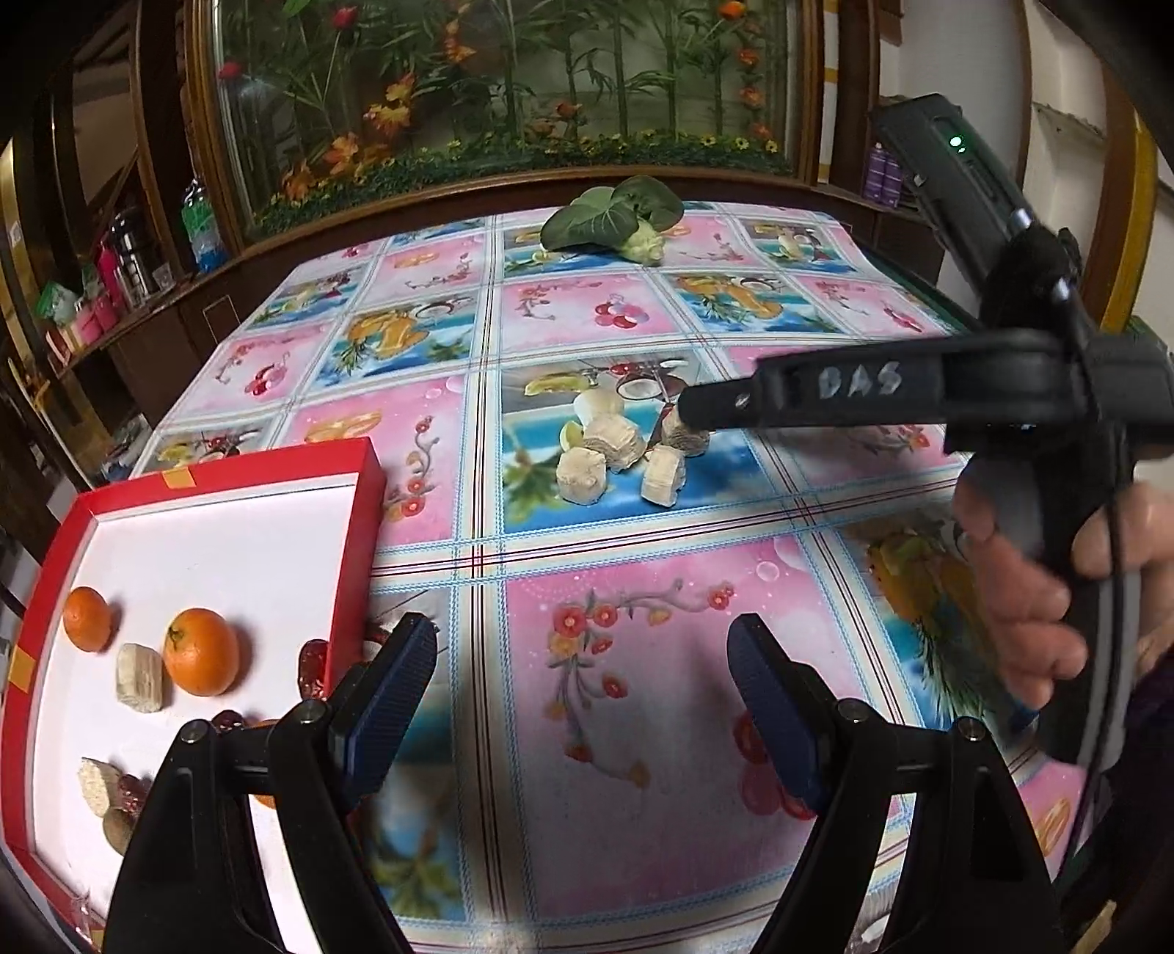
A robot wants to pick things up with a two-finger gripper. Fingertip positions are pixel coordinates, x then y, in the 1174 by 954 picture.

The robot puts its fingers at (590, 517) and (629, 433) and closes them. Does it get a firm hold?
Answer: Yes

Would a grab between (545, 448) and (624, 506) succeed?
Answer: Yes

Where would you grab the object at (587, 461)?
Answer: [[561, 449], [616, 498]]

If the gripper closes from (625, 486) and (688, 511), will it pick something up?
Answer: Yes

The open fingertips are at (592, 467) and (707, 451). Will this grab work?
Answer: No

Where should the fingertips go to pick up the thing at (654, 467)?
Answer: [[612, 504], [706, 469]]

